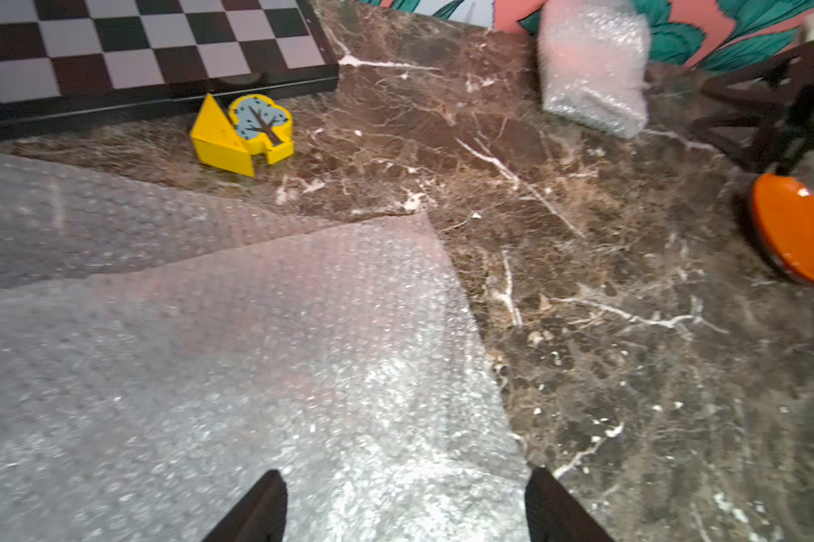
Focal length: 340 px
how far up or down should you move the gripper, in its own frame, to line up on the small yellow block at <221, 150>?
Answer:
up by 6 cm
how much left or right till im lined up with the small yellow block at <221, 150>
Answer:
left by 14 cm
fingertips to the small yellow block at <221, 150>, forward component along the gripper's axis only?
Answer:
22 cm
